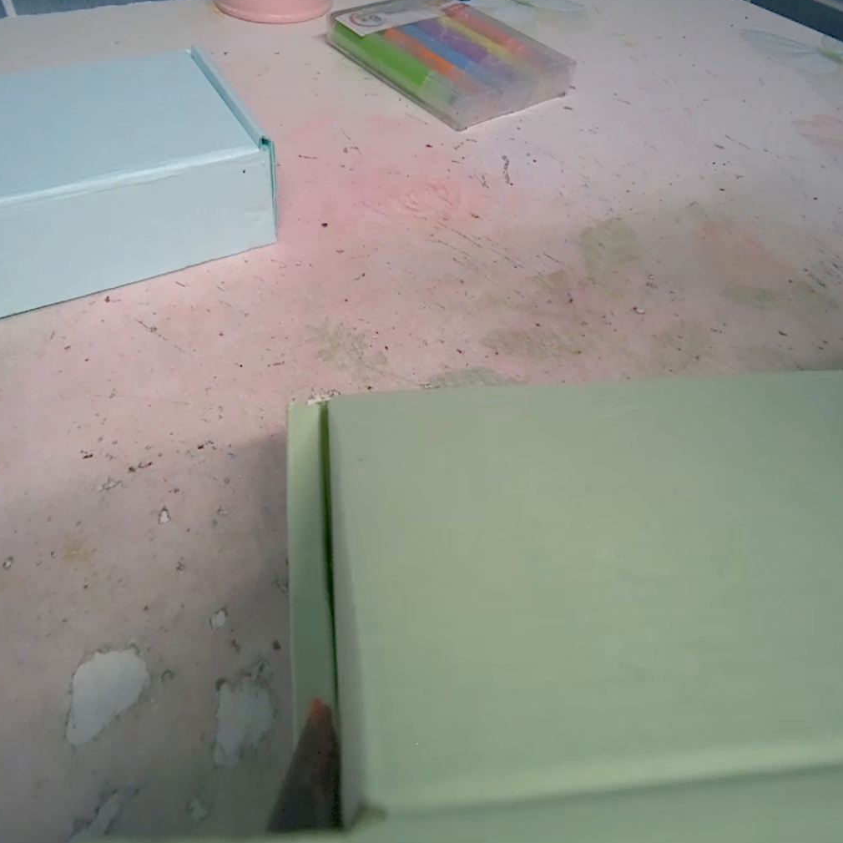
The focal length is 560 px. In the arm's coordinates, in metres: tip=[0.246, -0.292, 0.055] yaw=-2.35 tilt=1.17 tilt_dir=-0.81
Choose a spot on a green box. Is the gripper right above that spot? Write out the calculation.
Green box: at (705, 598)
Where the gripper would land: (334, 791)
Gap right in the image ≈ 0.055 m
Gap up in the image ≈ 0.013 m
Image right, in the arm's axes = (cos(yaw), sin(yaw)) = (cos(-2.35), sin(-2.35)) = (-0.703, -0.711)
Image up, in the arm's axes = (-sin(yaw), cos(yaw)) = (0.711, -0.703)
Move = gap right × image right + gap up × image up = 0.055 × (-0.703, -0.711) + 0.013 × (0.711, -0.703) = (-0.029, -0.048) m
New position = tip + move = (0.246, -0.292) + (-0.029, -0.048) = (0.217, -0.340) m
Distance to move = √((-0.029)² + (-0.048)²) = 0.056 m
Lined up (within 0.02 m)? 0.056 ≥ 0.02, so no
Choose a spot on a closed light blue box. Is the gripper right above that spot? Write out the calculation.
Closed light blue box: at (44, 190)
Where the gripper would land: (334, 791)
Gap right in the image ≈ -0.110 m
Gap up in the image ≈ 0.165 m
Image right, in the arm's axes = (cos(yaw), sin(yaw)) = (cos(-2.35), sin(-2.35)) = (-0.703, -0.711)
Image up, in the arm's axes = (-sin(yaw), cos(yaw)) = (0.711, -0.703)
Move = gap right × image right + gap up × image up = -0.110 × (-0.703, -0.711) + 0.165 × (0.711, -0.703) = (0.195, -0.038) m
New position = tip + move = (0.246, -0.292) + (0.195, -0.038) = (0.441, -0.330) m
Distance to move = √(0.195² + (-0.038)²) = 0.199 m
Lined up (within 0.02 m)? 0.199 ≥ 0.02, so no
